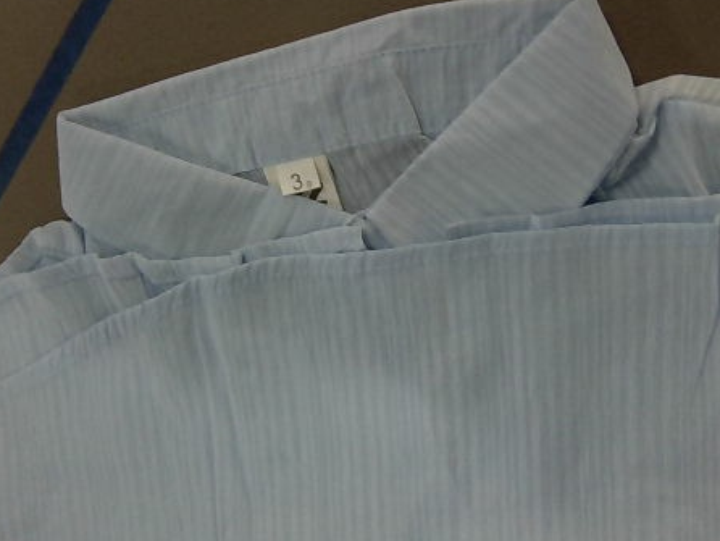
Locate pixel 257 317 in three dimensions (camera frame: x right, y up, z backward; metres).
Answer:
(-0.040, -0.018, -0.295)

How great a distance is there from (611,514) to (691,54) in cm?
16.8

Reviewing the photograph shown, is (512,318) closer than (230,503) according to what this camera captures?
Yes

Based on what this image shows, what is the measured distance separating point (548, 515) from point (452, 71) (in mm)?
169

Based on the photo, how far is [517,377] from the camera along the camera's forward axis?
0.909 ft

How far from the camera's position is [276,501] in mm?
313

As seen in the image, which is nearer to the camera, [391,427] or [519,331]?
[519,331]

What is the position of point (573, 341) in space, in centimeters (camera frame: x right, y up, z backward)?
(7.7, -2.6, -26.9)

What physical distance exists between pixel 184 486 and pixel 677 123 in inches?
9.48

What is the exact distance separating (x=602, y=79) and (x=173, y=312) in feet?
0.605

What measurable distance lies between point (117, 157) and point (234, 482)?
0.140 metres

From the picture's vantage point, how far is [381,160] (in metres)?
0.269

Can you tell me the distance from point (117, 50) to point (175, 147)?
0.042 m

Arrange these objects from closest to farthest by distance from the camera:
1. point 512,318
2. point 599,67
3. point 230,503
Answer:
point 599,67 < point 512,318 < point 230,503

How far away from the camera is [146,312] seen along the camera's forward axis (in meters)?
0.305

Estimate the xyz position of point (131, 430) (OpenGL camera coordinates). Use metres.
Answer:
(-0.097, -0.068, -0.322)

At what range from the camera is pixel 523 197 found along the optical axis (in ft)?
0.856

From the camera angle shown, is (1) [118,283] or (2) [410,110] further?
(1) [118,283]

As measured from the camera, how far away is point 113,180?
0.951 ft

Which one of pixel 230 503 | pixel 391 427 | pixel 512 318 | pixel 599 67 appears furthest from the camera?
pixel 230 503

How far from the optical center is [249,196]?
28.2 centimetres

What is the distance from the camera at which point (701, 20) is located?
0.765 ft

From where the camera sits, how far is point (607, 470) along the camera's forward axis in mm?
277
